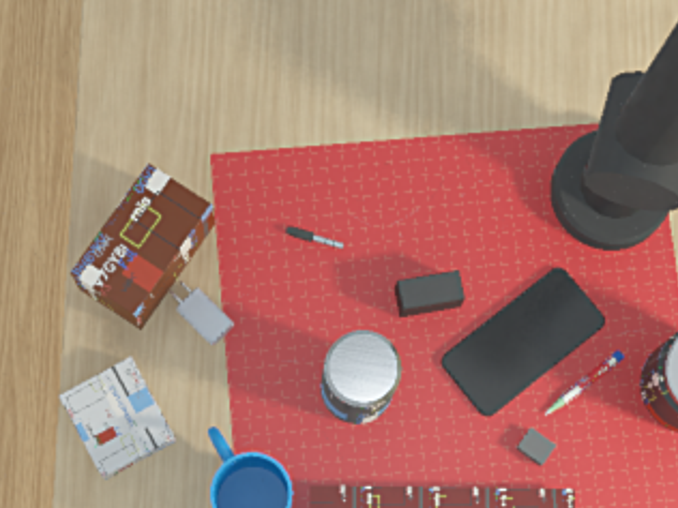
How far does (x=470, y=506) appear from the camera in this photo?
1510 mm

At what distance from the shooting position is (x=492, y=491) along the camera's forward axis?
1.51m

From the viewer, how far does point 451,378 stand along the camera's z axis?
1556 mm

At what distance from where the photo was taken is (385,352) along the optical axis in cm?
143.9

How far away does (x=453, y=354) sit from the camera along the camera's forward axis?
1.56 metres

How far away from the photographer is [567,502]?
4.968ft
